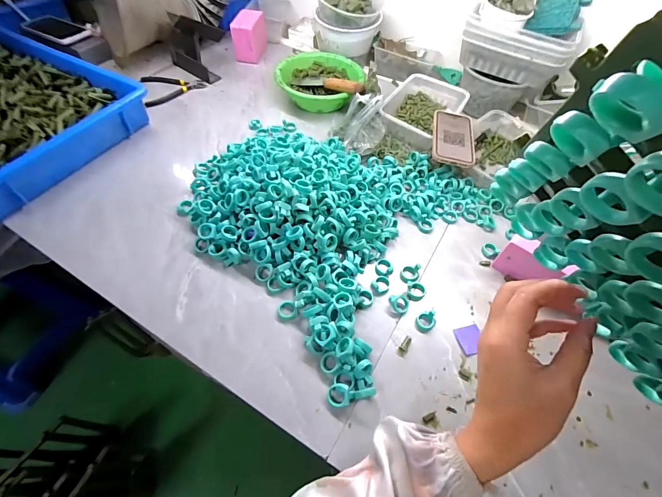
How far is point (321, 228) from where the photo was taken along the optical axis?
20.14 inches

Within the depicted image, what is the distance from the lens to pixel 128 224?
54.5cm

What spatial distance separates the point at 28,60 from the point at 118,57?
17.9 cm

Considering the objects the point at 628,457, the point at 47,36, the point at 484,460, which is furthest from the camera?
the point at 47,36

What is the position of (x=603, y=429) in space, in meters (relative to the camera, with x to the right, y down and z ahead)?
(0.336, 0.223, 0.403)

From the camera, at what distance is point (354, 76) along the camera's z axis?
77.1cm

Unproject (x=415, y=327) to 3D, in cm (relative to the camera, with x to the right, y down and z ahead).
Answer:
(12.2, 11.4, 47.0)

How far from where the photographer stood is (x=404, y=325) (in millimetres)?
473

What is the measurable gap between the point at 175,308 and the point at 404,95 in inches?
27.03

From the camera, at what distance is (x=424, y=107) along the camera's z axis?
77.5 centimetres

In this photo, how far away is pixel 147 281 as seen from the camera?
0.483m

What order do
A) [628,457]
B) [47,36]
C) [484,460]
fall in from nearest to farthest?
[484,460] → [628,457] → [47,36]

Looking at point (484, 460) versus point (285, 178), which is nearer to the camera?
point (484, 460)

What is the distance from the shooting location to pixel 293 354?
438mm

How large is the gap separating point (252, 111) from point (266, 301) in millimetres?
481

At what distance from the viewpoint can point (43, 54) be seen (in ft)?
2.356

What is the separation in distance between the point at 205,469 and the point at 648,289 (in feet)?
3.778

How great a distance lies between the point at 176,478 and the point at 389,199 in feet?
3.273

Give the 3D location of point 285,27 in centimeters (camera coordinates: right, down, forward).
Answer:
(-13.7, -66.0, 97.8)

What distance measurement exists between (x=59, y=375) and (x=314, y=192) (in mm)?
1217

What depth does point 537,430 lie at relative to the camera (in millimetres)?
235

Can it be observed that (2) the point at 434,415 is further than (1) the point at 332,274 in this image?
No

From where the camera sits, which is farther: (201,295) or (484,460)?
(201,295)
